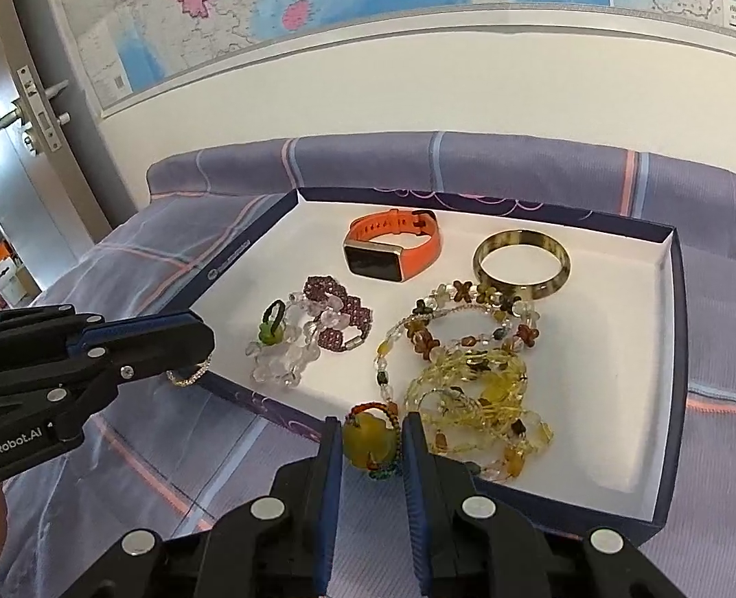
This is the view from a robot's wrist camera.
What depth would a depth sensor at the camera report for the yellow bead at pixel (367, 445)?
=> ~11.7 centimetres
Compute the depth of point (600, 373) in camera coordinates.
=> ~18.4 centimetres
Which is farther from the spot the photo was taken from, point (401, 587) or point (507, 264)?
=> point (507, 264)
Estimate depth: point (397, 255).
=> ~25.6 centimetres
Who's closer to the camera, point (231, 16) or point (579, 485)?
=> point (579, 485)
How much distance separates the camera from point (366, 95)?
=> ~36.6 centimetres
